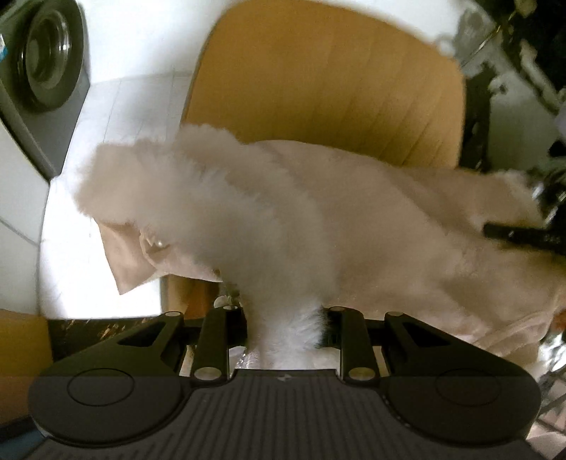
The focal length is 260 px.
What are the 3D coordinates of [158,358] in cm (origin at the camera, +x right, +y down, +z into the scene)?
(-3.5, 3.5, 6.1)

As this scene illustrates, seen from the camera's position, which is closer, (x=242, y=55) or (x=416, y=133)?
(x=242, y=55)

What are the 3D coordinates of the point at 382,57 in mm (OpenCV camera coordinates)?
(126, -227, 264)

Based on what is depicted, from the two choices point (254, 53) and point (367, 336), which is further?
point (254, 53)

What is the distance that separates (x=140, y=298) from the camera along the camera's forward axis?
2.383ft

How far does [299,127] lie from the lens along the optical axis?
11.82 inches

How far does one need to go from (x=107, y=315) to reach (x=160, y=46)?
3.911 feet

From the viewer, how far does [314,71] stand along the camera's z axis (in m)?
0.260

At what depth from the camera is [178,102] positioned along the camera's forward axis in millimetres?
1029

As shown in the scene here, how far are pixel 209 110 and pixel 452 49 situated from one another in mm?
1733

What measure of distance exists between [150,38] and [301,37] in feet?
3.762

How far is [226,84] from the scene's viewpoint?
241 mm

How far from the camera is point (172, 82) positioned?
3.496ft

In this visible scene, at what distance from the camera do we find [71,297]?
0.647 m

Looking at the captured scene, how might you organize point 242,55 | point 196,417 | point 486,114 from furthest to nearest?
point 486,114 → point 242,55 → point 196,417

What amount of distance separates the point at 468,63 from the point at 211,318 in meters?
1.781

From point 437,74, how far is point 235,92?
11.95 inches

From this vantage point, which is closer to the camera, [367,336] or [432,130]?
[367,336]

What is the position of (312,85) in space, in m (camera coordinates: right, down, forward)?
(0.033, -0.173, 0.271)

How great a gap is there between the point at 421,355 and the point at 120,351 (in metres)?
0.088

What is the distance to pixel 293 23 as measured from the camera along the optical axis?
21.5cm

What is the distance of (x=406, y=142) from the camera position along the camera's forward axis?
347mm

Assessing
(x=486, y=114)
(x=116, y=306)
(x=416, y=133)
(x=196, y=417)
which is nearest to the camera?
(x=196, y=417)
